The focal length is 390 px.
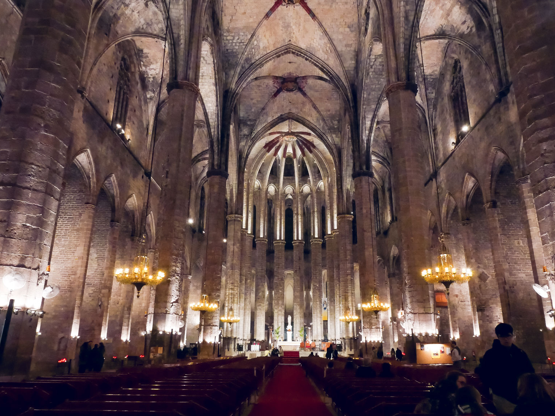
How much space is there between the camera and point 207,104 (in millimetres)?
24044

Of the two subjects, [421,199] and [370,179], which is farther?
[370,179]

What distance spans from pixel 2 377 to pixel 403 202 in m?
11.2

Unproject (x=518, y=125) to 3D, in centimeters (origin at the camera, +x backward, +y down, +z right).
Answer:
(-1370, -294, 856)

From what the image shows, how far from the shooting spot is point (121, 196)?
19.2 m

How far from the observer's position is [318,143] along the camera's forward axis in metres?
34.2

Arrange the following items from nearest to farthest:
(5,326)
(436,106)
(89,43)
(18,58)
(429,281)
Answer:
(5,326), (18,58), (429,281), (89,43), (436,106)

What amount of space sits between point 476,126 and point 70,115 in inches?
624

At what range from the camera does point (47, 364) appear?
14758 millimetres

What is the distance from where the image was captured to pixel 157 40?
19954mm

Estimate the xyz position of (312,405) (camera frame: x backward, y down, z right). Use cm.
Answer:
(-805, 405, 71)

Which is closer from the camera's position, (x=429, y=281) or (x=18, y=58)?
(x=18, y=58)

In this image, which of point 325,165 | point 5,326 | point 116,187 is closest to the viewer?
point 5,326

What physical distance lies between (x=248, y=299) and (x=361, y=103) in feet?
60.6

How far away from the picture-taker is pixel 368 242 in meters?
21.8

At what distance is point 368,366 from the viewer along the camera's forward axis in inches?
283

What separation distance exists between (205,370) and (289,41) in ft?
66.8

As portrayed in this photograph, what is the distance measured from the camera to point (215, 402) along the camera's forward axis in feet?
12.0

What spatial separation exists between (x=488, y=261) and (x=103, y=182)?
18237 millimetres

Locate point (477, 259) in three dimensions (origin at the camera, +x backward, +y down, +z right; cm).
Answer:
(-1875, 248, 968)

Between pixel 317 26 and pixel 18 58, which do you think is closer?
pixel 18 58

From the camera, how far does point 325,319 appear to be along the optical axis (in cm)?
3719

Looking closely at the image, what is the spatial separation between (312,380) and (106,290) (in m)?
10.2
